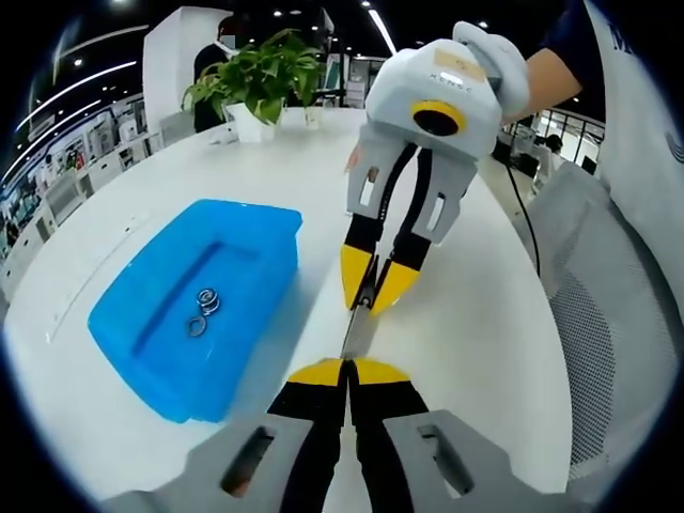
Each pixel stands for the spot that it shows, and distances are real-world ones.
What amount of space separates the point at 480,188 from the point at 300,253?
39.8cm

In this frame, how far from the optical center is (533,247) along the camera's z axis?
0.256 m

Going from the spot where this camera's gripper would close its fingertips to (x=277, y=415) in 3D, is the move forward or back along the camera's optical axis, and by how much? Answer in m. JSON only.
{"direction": "back", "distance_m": 0.058}

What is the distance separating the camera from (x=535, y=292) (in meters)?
0.193

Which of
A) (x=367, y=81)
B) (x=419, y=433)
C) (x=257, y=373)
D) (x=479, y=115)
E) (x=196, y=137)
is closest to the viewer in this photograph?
(x=419, y=433)

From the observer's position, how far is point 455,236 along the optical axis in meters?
0.257

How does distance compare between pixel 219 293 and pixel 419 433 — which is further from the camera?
pixel 219 293

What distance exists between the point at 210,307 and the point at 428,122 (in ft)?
0.629

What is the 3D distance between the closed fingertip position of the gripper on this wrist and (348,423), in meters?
0.041

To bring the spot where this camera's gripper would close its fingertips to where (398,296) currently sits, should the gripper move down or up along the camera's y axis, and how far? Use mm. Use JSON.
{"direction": "up", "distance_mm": 32}

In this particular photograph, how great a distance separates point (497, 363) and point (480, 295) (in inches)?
2.83

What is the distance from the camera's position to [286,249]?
0.545 ft

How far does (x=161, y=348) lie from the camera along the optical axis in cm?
12.2

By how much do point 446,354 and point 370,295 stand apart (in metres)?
0.074

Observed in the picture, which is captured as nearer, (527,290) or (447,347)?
(447,347)

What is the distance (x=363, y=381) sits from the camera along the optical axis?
0.279ft

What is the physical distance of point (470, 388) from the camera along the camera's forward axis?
123mm

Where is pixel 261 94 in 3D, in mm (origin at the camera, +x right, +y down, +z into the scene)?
(-213, -408, 425)

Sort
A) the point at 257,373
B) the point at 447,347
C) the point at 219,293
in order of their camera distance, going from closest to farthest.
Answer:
the point at 257,373 < the point at 447,347 < the point at 219,293

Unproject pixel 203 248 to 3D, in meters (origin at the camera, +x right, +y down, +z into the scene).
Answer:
(-0.150, -0.010, 0.203)

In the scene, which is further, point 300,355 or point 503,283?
point 503,283

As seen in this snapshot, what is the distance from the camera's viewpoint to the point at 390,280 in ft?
0.494

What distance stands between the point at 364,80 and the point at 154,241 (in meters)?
6.948

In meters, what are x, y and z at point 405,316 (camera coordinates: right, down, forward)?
(0.046, 0.046, 0.170)

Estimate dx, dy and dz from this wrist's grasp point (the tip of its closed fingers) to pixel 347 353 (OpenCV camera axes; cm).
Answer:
(-0.3, 0.5, 2.7)

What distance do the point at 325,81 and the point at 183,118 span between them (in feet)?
5.005

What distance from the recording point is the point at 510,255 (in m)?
0.238
